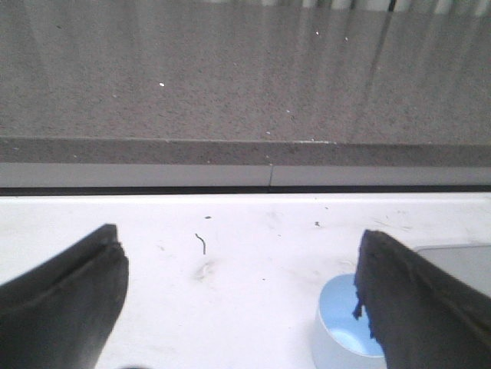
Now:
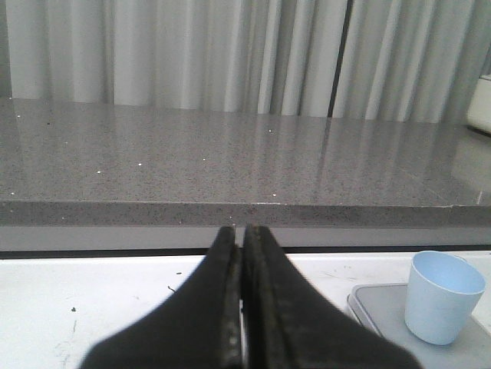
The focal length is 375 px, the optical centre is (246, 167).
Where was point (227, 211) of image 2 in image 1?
[264, 150]
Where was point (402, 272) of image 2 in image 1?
[467, 220]
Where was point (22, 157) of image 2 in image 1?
[28, 76]
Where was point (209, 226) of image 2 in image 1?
[242, 165]
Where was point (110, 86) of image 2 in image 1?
out of view
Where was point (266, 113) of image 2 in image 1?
[313, 6]
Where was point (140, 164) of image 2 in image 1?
[162, 84]
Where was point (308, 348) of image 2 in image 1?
on the gripper
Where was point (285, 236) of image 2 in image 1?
[329, 175]
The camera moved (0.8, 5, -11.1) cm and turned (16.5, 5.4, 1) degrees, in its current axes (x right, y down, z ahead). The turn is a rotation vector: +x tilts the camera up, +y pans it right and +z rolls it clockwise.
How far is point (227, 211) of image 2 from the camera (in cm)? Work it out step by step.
Same point in image 1: (264, 150)
Lens distortion: small
Corrected for the turn = (264, 150) rotated by (-16.5, -5.4, -1) degrees = (229, 260)
Shift in y = 260 - 211 = 49 px
Pixels from centre = 260 - 167 = 93 px
Depth = (focal length × move down - pixels from centre × move ahead) / shift = (375 × 5 - 93 × (-11.1)) / 49 = (1875 - (-1032.3)) / 49 = 2907.3 / 49 = 59.3 cm
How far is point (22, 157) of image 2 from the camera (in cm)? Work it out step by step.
Same point in image 1: (28, 76)
Lens distortion: small
Corrected for the turn = (28, 76) rotated by (-16.5, -5.4, -1) degrees = (-16, 188)
Shift in x = -16 - 22 = -38 px
Pixels from centre = -16 - 246 = -262 px
Depth = (focal length × move right - pixels from centre × move ahead) / shift = (375 × 0.8 - (-262) × (-11.1)) / (-38) = (300 - 2908.2) / (-38) = -2608.2 / (-38) = 68.6 cm
